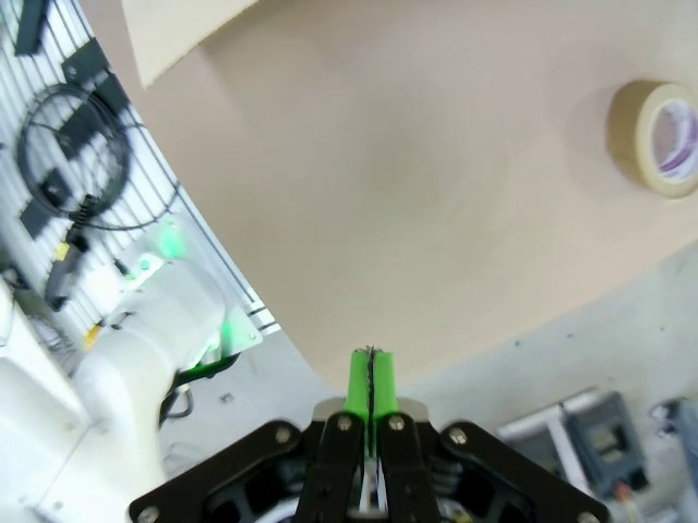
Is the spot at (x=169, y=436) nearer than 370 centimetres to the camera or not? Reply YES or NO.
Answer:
YES
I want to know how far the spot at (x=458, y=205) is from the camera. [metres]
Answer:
about 0.352 metres
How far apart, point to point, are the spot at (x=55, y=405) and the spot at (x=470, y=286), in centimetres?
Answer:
about 42.7 centimetres
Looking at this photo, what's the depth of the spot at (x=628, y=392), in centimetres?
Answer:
about 149.8 centimetres
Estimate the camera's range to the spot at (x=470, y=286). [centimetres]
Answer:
about 38.6 centimetres
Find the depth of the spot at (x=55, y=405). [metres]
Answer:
about 0.279 metres
